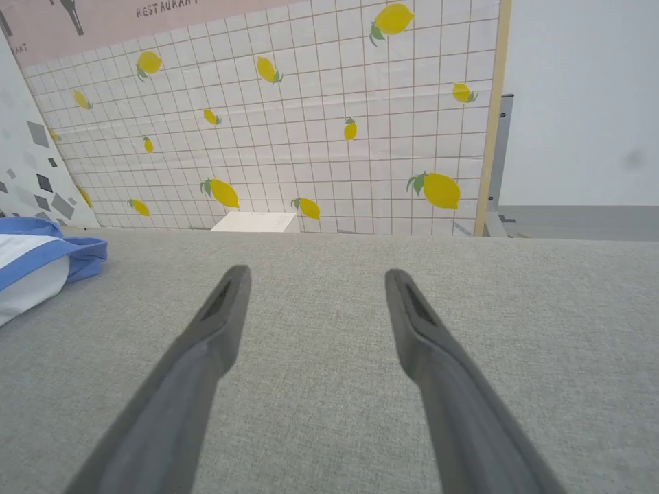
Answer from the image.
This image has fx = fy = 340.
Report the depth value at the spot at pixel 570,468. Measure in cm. 15.2
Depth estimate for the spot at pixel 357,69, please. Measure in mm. 716
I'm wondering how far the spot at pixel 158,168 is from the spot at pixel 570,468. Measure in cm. 108.8
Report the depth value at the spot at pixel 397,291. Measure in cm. 9.8
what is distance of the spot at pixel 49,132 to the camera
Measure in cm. 100.7
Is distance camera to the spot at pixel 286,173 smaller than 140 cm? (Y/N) Y
